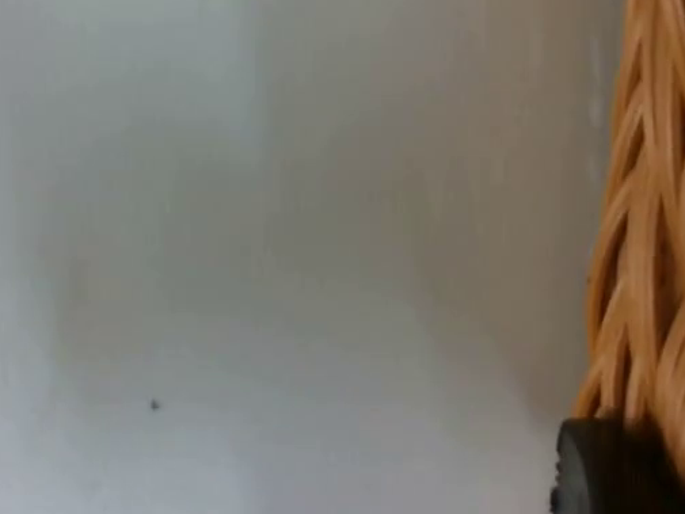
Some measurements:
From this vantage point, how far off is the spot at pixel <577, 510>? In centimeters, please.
11 centimeters
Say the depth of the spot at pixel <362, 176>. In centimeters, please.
13 centimeters
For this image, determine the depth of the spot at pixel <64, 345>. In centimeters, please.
12 centimeters
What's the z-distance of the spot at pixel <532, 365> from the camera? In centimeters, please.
14 centimeters
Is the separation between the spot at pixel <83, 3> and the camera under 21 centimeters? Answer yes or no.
Yes
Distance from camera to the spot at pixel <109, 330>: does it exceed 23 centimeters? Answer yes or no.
No
